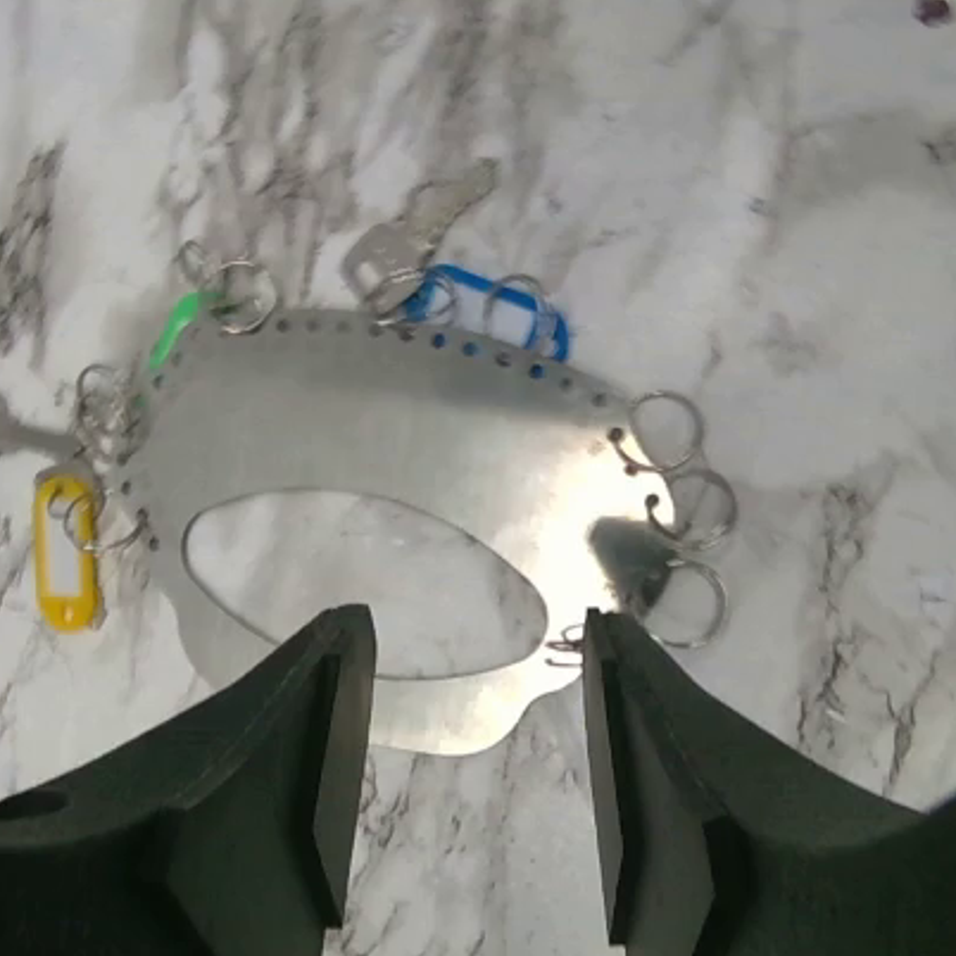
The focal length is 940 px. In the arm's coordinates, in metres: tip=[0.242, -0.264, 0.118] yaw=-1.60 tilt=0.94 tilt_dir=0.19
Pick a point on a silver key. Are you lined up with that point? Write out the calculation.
Silver key: at (422, 222)
Where the gripper would land, going straight down: (604, 598)
Gap right in the picture ≈ -0.050 m
Gap up in the picture ≈ 0.105 m
Picture right, in the arm's axes = (cos(yaw), sin(yaw)) = (cos(-1.60), sin(-1.60)) = (-0.029, -1.000)
Picture up, in the arm's axes = (-sin(yaw), cos(yaw)) = (1.000, -0.029)
Move = gap right × picture right + gap up × picture up = -0.050 × (-0.029, -1.000) + 0.105 × (1.000, -0.029) = (0.106, 0.047) m
Target = tip + move = (0.242, -0.264) + (0.106, 0.047) = (0.348, -0.217) m
Length of the move = √(0.106² + 0.047²) = 0.116 m
Lined up (within 0.02 m)? 0.116 ≥ 0.02, so no
